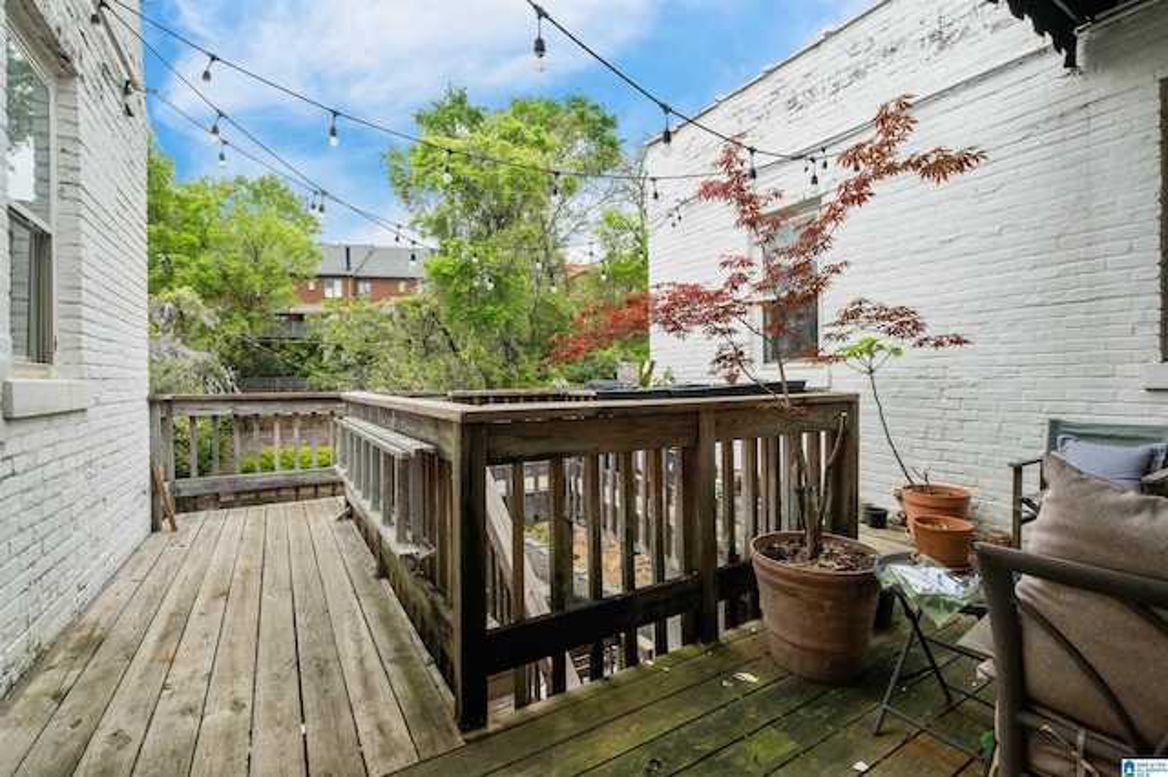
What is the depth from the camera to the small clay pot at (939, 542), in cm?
282.8
